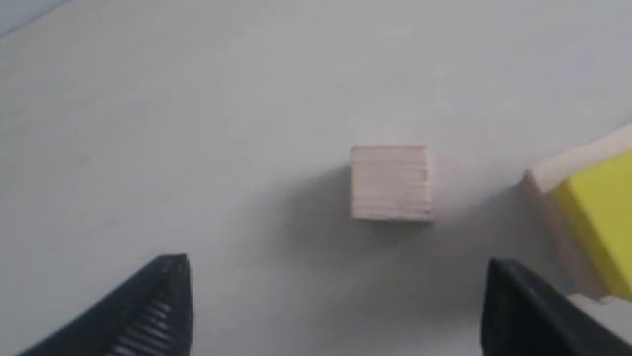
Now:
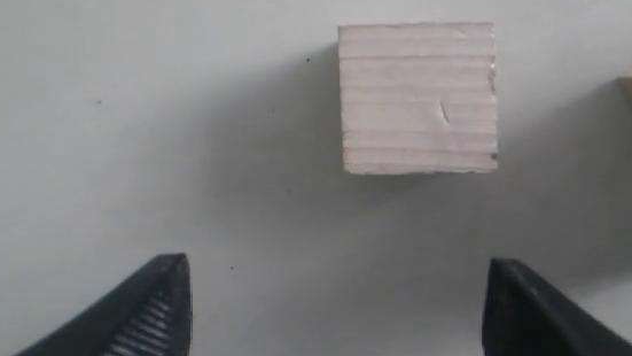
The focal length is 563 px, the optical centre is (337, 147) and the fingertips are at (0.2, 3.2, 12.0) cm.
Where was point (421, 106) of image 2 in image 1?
[391, 186]
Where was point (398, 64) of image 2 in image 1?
[380, 165]
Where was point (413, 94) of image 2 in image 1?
[387, 180]
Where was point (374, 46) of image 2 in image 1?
[369, 156]
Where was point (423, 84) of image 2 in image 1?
[392, 175]
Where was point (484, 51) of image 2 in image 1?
[421, 160]
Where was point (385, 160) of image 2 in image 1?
[373, 212]
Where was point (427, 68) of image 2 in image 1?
[394, 167]
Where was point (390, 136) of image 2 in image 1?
[375, 200]
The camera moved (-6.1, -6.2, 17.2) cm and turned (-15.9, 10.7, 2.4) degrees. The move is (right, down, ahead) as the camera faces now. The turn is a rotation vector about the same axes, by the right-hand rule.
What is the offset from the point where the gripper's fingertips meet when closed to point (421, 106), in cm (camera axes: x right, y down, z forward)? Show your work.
Same point in image 1: (391, 186)
Lens distortion: small
With the camera's turn undone = (391, 186) rotated by (15.9, -10.7, -2.4) degrees = (283, 27)
Shift in x = 283 − 421 = -138 px
Pixels from centre = 283 − 337 = -54 px
Depth = (focal length × move right − pixels from centre × move ahead) ÷ shift = (563 × (-6.1) − (-54) × 17.2) ÷ (-138) = (-3434.3 − (-928.8)) ÷ (-138) = -2505.5 ÷ (-138) = 18.2 cm
Right of the camera = (x − centre x) × depth ÷ focal length = (421 − 337) × 18.2 ÷ 563 = 2.7 cm
Down from the camera = (y − centre y) × depth ÷ focal length = (106 − 147) × 18.2 ÷ 563 = -1.3 cm
Offset = (right, down, depth) − fingertips = (2.7, -1.3, 18.2) − (0.2, 3.2, 12.0) = (2.5, -4.5, 6.2) cm
Between the fingers? no
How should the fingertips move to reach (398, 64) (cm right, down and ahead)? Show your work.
Same point in image 1: (380, 165)
Lens distortion: small
With the camera's turn undone = (380, 165) rotated by (15.9, -10.7, -2.4) degrees = (271, 6)
Shift in x = 271 − 398 = -127 px
Pixels from centre = 271 − 337 = -66 px
Depth = (focal length × move right − pixels from centre × move ahead) ÷ shift = (563 × (-6.1) − (-66) × 17.2) ÷ (-127) = (-3434.3 − (-1135.2)) ÷ (-127) = -2299.1 ÷ (-127) = 18.1 cm
Right of the camera = (x − centre x) × depth ÷ focal length = (398 − 337) × 18.1 ÷ 563 = 2.0 cm
Down from the camera = (y − centre y) × depth ÷ focal length = (64 − 147) × 18.1 ÷ 563 = -2.7 cm
Offset = (right, down, depth) − fingertips = (2.0, -2.7, 18.1) − (0.2, 3.2, 12.0) = (1.8, -5.9, 6.1) cm
Between the fingers? no
